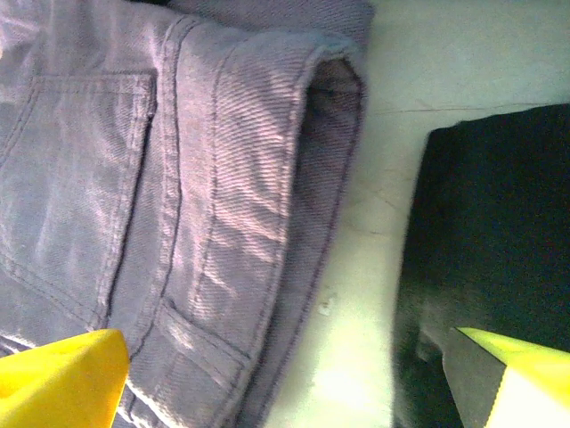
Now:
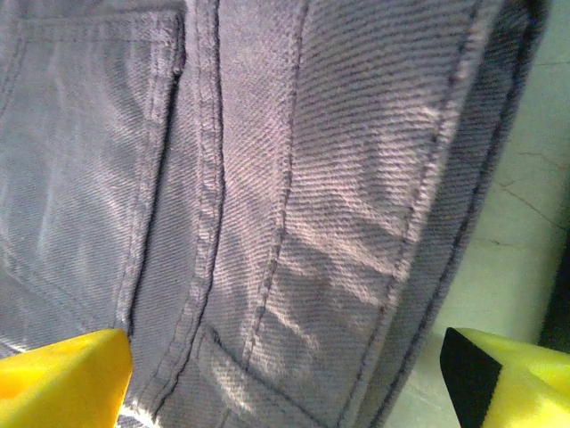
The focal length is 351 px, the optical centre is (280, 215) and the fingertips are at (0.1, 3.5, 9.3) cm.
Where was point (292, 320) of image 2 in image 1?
[220, 279]
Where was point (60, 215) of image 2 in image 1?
[56, 224]
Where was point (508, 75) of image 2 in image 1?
[353, 118]
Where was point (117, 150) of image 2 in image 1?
[105, 171]
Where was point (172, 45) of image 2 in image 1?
[147, 97]
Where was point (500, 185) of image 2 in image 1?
[374, 192]
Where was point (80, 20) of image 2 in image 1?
[83, 78]
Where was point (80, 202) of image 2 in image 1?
[74, 213]
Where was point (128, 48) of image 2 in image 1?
[117, 98]
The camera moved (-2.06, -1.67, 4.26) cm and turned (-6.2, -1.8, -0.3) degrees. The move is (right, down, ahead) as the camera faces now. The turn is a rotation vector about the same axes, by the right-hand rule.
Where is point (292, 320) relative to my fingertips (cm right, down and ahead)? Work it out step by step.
Same point in image 1: (220, 279)
Lens distortion: small
Corrected for the turn = (220, 279) rotated by (6.2, 1.8, 0.3) degrees = (232, 240)
Parallax in y = 240 − 320 = -80 px
Pixels from centre = 240 − 215 = 25 px
Depth = (focal length × move down − pixels from centre × move ahead) / parallax = (351 × (-1.67) − 25 × 4.26) / (-80) = (-586.17 − 106.5) / (-80) = -692.67 / (-80) = 8.7 cm
Right of the camera = (x − centre x) × depth / focal length = (292 − 280) × 8.7 / 351 = 0.3 cm
Down from the camera = (y − centre y) × depth / focal length = (320 − 215) × 8.7 / 351 = 2.6 cm
From the fingertips = (right, down, depth) − fingertips = (0.3, 2.6, 8.7) − (0.1, 3.5, 9.3) = (0.2, -0.9, -0.6) cm
Between the fingers? maybe
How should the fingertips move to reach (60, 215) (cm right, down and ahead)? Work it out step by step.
Same point in image 1: (56, 224)
Lens distortion: small
Corrected for the turn = (56, 224) rotated by (6.2, 1.8, 0.3) degrees = (71, 185)
Parallax in y = 185 − 215 = -30 px
Pixels from centre = 185 − 215 = -30 px
Depth = (focal length × move down − pixels from centre × move ahead) / parallax = (351 × (-1.67) − (-30) × 4.26) / (-30) = (-586.17 − (-127.8)) / (-30) = -458.37 / (-30) = 15.3 cm
Right of the camera = (x − centre x) × depth / focal length = (60 − 280) × 15.3 / 351 = -9.6 cm
Down from the camera = (y − centre y) × depth / focal length = (215 − 215) × 15.3 / 351 = 0.0 cm
From the fingertips = (right, down, depth) − fingertips = (-9.6, 0.0, 15.3) − (0.1, 3.5, 9.3) = (-9.7, -3.5, 6.0) cm
Between the fingers? no
